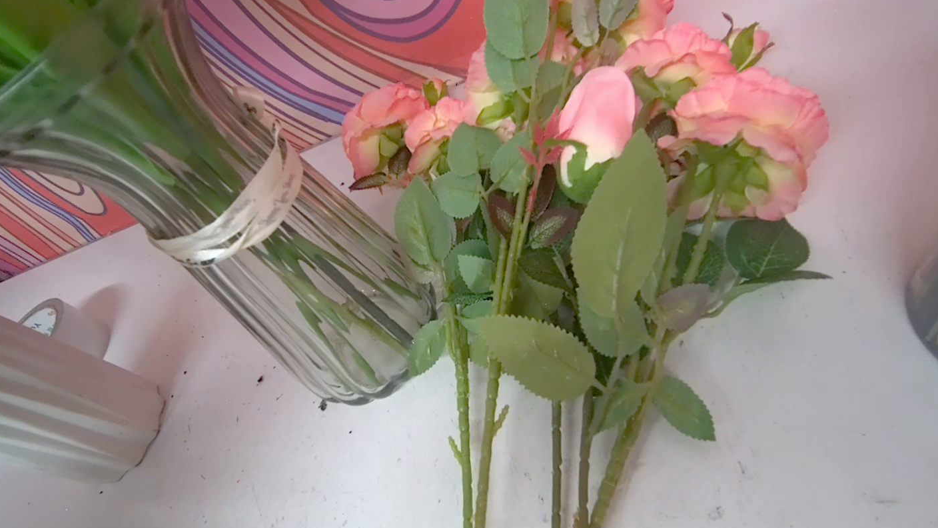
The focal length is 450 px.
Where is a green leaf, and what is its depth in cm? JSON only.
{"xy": [535, 351], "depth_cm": 20.6}
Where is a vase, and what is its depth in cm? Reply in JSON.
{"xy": [118, 115], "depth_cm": 14.3}
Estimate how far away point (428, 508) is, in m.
0.24
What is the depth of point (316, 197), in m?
0.21
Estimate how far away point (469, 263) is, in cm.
24.1
